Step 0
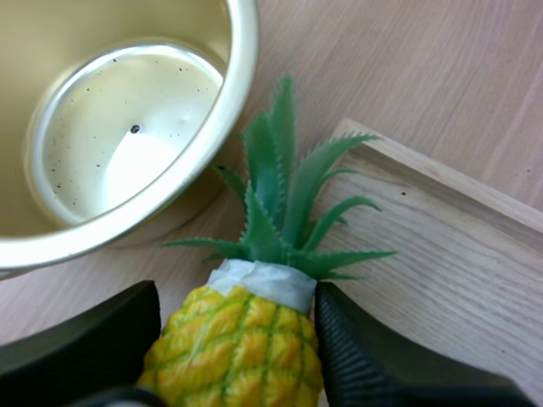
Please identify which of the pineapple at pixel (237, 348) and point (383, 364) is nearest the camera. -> point (383, 364)
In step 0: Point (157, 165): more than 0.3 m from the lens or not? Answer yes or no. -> no
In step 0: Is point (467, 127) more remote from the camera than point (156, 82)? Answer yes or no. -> no
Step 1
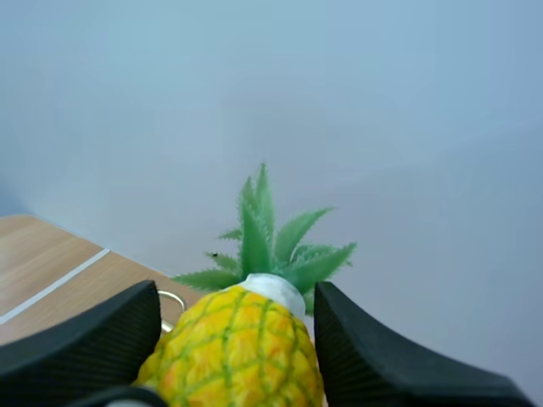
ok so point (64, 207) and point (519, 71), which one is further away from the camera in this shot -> point (64, 207)
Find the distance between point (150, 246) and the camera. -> 0.525 m
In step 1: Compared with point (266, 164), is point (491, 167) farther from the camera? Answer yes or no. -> no
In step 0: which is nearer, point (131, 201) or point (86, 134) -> point (131, 201)
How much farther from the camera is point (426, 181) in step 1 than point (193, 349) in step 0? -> 0.221 m
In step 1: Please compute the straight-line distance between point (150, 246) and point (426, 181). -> 0.413 m
